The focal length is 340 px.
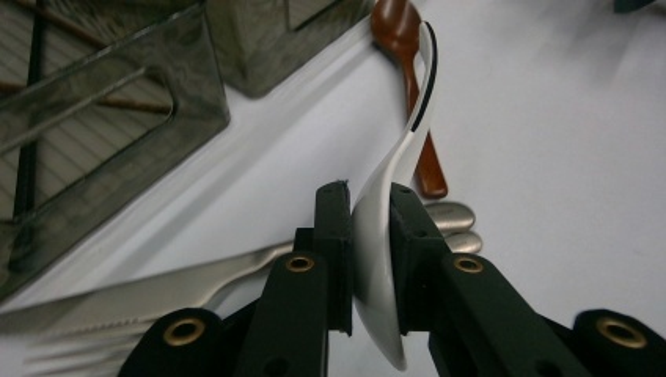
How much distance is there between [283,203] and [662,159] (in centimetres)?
24.2

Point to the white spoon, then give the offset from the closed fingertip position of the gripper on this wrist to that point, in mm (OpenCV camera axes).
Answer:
(376, 259), offset (1, 10, -31)

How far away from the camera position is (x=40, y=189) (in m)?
0.18

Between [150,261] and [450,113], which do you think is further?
[450,113]

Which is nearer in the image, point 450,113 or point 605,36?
point 450,113

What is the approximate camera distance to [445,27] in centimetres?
28.5

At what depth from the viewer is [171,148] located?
0.18 m

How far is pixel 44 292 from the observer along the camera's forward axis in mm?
153

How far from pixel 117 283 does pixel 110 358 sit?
0.03 m

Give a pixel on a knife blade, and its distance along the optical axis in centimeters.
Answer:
(157, 291), 15.1 centimeters

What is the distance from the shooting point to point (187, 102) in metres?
0.17

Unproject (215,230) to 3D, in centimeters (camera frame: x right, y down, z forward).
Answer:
(-6.0, 2.1, 17.5)

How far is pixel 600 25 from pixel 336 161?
0.28 metres

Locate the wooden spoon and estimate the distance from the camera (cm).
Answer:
(409,63), 23.6 cm

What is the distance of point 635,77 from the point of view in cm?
26.1

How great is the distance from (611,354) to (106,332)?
16.7 centimetres

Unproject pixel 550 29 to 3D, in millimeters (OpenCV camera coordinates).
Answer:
(188, -138, 292)

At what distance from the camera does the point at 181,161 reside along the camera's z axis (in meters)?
0.19

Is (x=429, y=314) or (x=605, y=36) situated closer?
(x=429, y=314)

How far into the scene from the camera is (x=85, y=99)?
0.13 metres
